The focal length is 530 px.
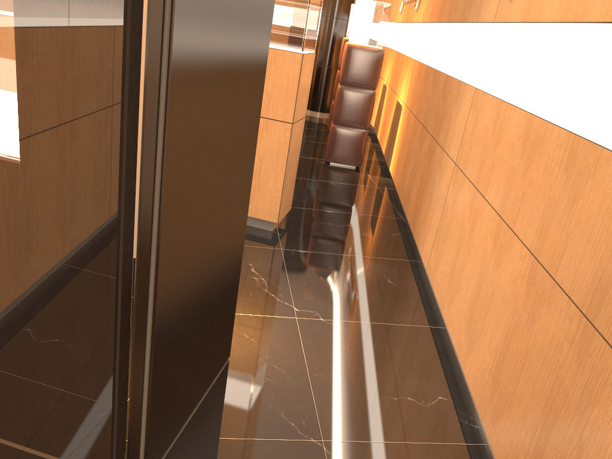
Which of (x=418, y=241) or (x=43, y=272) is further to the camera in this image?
(x=418, y=241)

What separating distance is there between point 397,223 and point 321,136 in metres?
3.63

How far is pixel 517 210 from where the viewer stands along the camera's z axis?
2453 millimetres

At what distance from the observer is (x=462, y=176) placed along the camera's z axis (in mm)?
3435

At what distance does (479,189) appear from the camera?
120 inches

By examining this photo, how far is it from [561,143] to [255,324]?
1.87 metres

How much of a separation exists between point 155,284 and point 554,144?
6.38 ft

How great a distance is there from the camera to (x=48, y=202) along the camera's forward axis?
45 cm

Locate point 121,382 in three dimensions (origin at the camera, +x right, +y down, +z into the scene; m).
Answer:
(-0.26, 0.22, 0.76)

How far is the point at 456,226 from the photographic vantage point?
11.1 ft

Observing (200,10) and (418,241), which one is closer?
(200,10)

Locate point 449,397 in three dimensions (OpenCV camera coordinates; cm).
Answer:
(74, 87, 276)

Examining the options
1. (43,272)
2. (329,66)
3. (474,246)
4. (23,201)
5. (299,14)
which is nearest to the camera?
(23,201)

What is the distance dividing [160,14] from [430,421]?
241 cm

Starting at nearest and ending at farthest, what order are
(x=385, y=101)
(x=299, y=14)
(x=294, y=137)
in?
1. (x=299, y=14)
2. (x=294, y=137)
3. (x=385, y=101)

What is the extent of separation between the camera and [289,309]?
3.32m

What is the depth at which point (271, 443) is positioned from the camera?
2271mm

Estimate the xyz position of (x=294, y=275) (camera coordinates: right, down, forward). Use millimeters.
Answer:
(-83, 326, 3774)

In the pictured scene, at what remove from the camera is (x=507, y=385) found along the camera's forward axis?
88.8 inches

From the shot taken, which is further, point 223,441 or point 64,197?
point 223,441

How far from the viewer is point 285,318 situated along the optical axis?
322 centimetres

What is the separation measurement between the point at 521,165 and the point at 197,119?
6.92ft

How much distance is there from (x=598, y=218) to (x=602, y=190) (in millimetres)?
94
